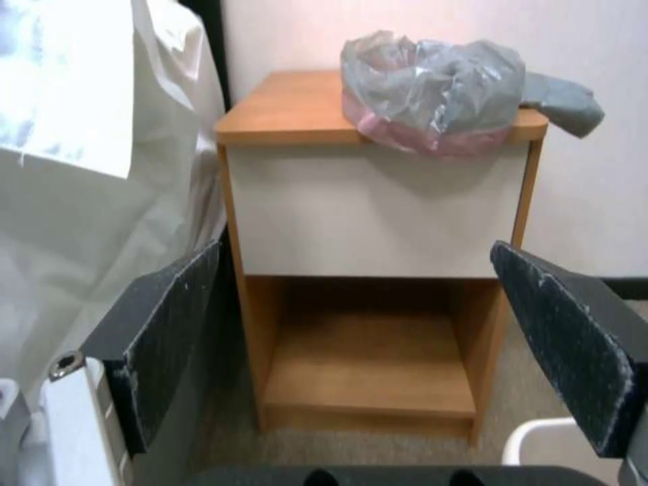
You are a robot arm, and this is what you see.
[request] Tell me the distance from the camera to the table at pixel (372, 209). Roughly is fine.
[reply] 42 centimetres
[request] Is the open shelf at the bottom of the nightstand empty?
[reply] Yes, the open shelf is empty.
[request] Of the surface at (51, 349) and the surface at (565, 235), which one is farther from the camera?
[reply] the surface at (565, 235)
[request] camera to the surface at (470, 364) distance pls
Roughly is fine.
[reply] 57 centimetres
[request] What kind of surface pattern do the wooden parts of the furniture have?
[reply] Smooth, light brown wood finish
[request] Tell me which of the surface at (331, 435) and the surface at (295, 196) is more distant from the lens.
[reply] the surface at (331, 435)
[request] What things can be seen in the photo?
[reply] Nightstand, crumpled plastic, white sheeting, paper, gripper fingers, wall, floor
